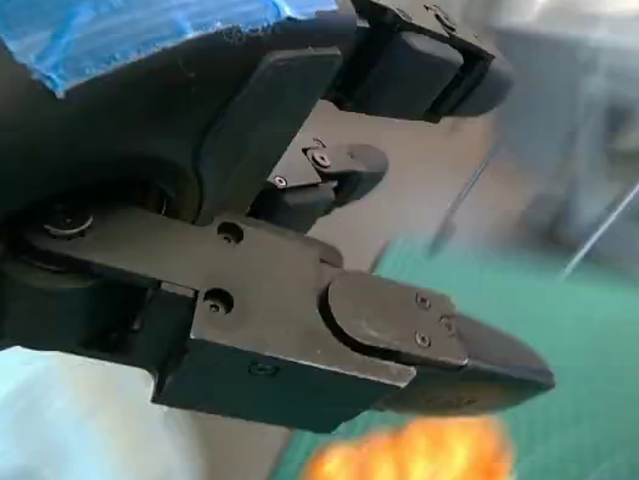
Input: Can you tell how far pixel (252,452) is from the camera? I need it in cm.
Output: Maybe 30.1cm.
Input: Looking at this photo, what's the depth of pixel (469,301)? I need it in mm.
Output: That's 422mm.
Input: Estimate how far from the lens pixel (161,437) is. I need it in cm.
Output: Somewhere near 31.1cm.
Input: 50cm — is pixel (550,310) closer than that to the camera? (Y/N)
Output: Y
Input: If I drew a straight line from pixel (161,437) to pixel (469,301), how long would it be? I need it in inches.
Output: It comes to 10.7in.
